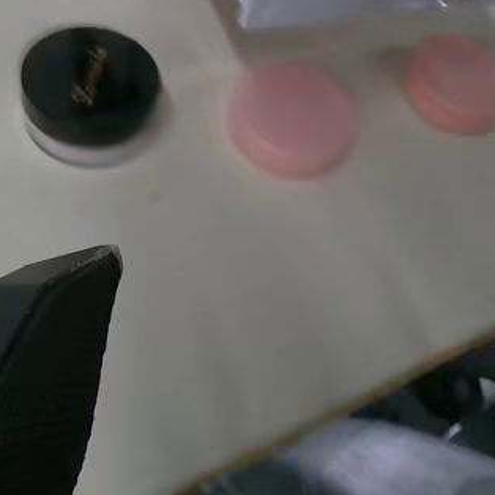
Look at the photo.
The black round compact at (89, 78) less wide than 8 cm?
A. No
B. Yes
B
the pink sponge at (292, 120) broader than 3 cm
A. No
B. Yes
B
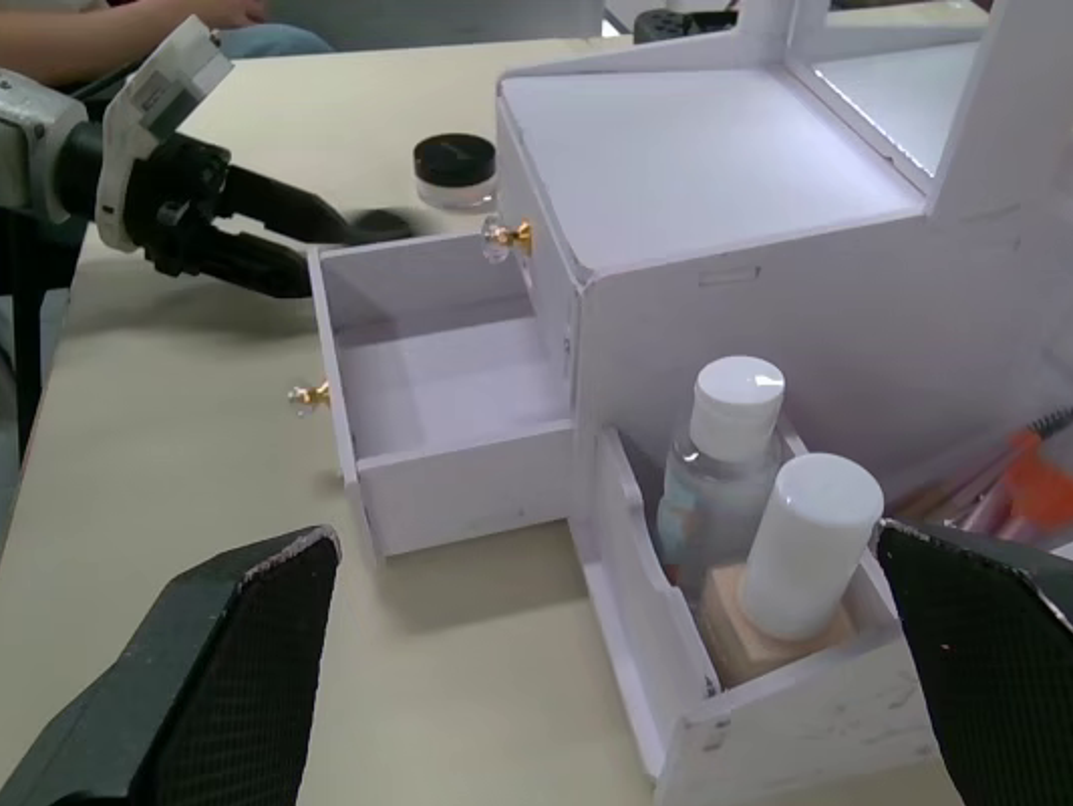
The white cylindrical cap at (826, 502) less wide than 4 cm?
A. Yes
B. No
A
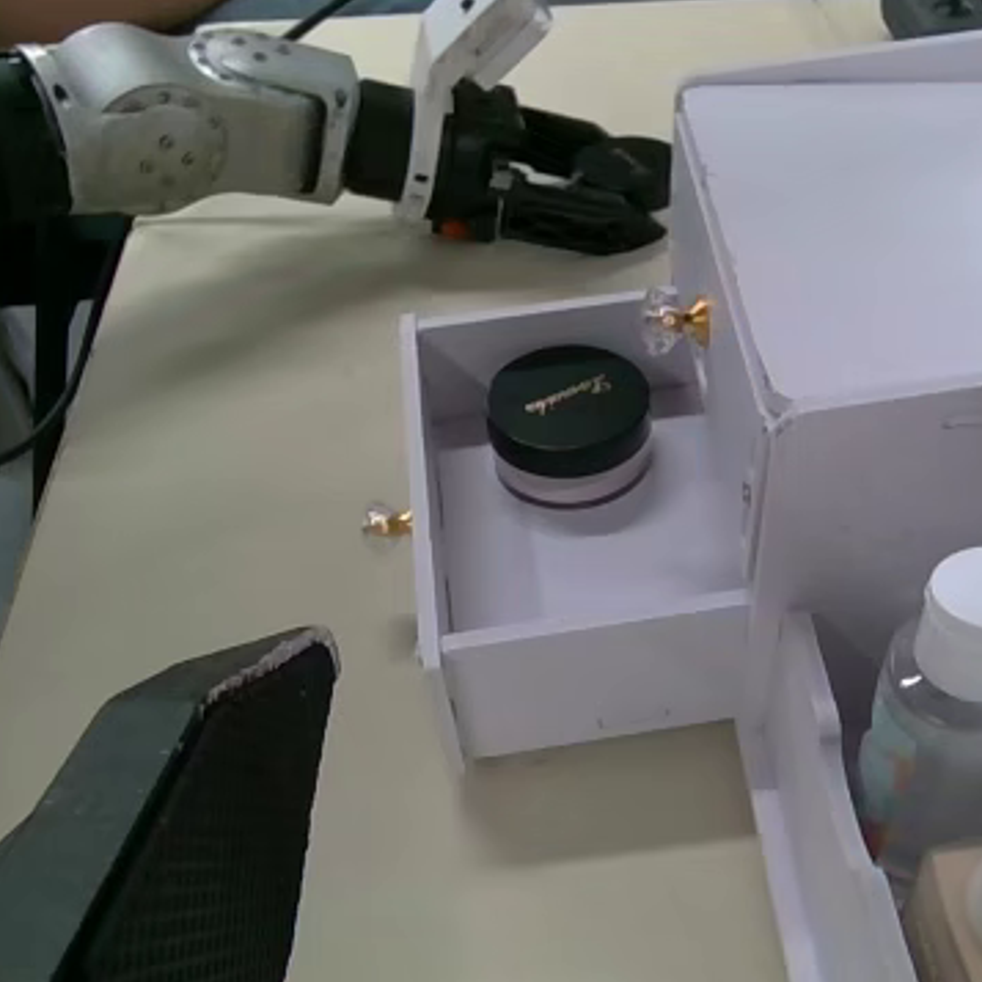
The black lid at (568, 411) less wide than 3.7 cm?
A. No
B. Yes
A
